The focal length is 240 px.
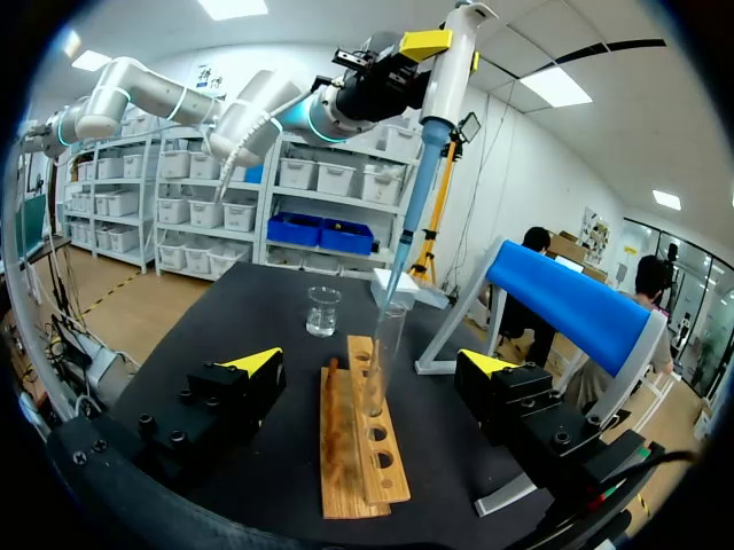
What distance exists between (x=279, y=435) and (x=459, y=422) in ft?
0.861

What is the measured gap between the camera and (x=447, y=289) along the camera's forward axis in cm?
282.2

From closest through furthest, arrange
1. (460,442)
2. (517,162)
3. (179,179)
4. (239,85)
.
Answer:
1. (460,442)
2. (179,179)
3. (239,85)
4. (517,162)

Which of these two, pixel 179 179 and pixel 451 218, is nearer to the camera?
pixel 179 179

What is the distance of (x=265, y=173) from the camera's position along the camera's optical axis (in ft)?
5.399

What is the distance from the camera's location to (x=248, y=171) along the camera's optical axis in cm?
166.8

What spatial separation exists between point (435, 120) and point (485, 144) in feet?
9.262

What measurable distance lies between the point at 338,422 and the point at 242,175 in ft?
6.525

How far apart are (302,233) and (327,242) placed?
209mm

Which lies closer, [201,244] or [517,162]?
[201,244]

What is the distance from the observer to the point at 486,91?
2.043m

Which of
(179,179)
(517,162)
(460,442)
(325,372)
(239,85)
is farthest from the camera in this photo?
(517,162)

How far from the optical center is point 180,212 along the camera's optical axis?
164.2 cm

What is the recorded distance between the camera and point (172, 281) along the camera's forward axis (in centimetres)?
175.0

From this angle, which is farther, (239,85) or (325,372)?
(239,85)

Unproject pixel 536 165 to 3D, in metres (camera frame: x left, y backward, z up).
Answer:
(-2.171, -2.453, 1.365)

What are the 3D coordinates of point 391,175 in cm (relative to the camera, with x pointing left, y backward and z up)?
(-14.4, -170.0, 68.7)

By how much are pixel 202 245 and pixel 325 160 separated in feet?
4.659

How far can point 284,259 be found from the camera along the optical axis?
214.0cm

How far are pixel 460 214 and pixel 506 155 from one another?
1017 millimetres

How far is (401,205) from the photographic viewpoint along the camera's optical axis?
7.275 feet

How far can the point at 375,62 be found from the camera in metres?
0.167

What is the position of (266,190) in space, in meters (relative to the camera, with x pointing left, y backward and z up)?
(0.819, -1.691, 0.606)
